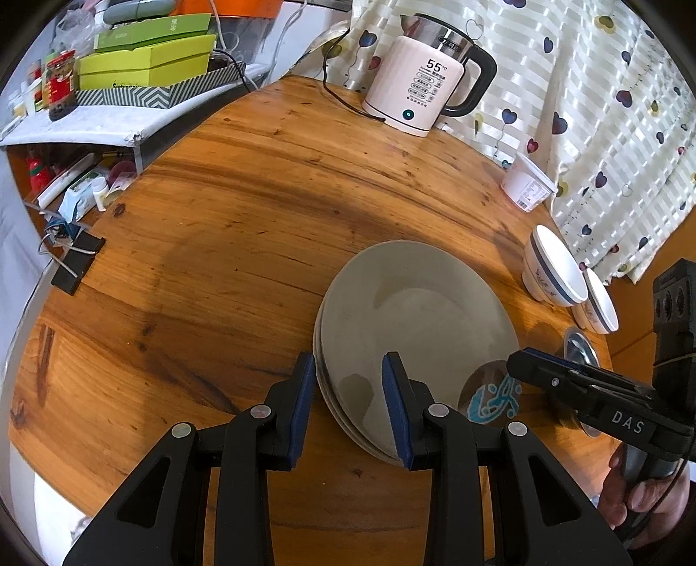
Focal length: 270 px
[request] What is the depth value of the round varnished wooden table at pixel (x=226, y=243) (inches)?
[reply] 6.9 inches, roughly.
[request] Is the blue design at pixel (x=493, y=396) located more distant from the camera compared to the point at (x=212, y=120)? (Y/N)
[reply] N
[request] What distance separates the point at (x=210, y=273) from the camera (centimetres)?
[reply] 15.9 centimetres, roughly.
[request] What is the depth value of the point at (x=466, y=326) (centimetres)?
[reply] The camera is 17.3 centimetres from the point at (x=466, y=326).
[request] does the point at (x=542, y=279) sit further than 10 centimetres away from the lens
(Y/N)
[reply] Y
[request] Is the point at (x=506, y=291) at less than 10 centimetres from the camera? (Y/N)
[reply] N
